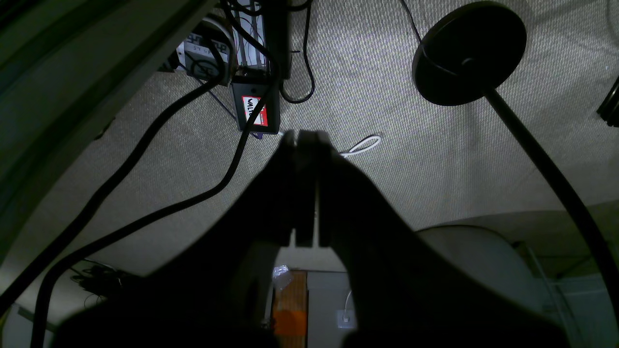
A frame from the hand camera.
camera distance: the spot at pixel 489,191 less than the spot at pixel 603,94? Return JSON.
=> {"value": false}
For this photo, is the spot at pixel 568,277 or the spot at pixel 190,147 closer to the camera? Return JSON.
=> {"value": "spot at pixel 190,147"}
From this vantage point, how far off is the spot at pixel 166,232? Give it in centimetres. Roughly is fine. Return JSON.
=> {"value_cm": 115}
So how far away from us is the spot at pixel 160,157 in this picture? Give it in centimetres. Roughly is fine. Return JSON.
=> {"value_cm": 80}
Need depth of the spot at pixel 184,240 from the camera. Give it in centimetres. Roughly is fine. Return JSON.
=> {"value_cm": 121}
Measure how far the spot at pixel 603,94 and the spot at pixel 184,240 are from each other. Give it in centimetres. Roughly is fine. Return JSON.
=> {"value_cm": 149}
